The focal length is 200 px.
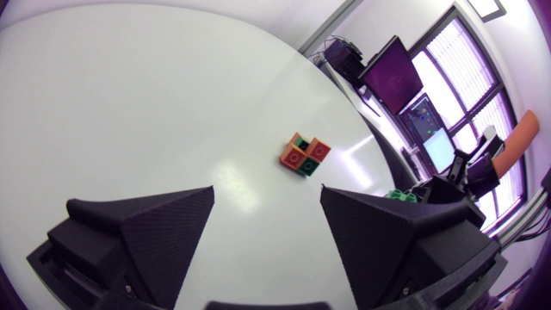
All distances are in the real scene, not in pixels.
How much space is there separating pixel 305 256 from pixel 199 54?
42.3cm

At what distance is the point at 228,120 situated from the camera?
0.311m

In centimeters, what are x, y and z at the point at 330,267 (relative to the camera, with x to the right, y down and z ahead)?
(9.8, 19.6, 24.5)

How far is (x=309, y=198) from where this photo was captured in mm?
317

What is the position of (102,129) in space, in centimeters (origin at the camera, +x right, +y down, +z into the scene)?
(-18.9, -1.2, 16.6)

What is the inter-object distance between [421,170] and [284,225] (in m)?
2.047

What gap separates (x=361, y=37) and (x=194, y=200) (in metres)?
2.385

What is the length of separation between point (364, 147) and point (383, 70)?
2.772 ft

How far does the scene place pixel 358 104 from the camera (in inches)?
45.02

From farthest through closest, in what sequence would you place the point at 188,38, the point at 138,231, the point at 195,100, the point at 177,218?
1. the point at 188,38
2. the point at 195,100
3. the point at 177,218
4. the point at 138,231

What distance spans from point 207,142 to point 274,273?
191 millimetres

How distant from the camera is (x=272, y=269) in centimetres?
19.7

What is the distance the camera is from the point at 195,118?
0.269m

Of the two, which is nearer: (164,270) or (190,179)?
(164,270)

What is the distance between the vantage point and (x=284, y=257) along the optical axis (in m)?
0.216

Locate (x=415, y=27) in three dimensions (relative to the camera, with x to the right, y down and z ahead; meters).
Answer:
(1.715, -1.304, 1.466)

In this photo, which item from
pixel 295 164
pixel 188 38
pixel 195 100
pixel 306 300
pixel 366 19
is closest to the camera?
pixel 306 300

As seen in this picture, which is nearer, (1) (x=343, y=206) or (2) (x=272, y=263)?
(1) (x=343, y=206)

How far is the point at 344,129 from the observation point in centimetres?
64.1

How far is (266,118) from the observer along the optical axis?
1.249 ft

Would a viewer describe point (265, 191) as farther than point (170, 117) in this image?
Yes

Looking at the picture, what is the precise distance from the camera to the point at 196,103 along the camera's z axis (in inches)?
11.34

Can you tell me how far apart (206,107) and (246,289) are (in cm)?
26.1
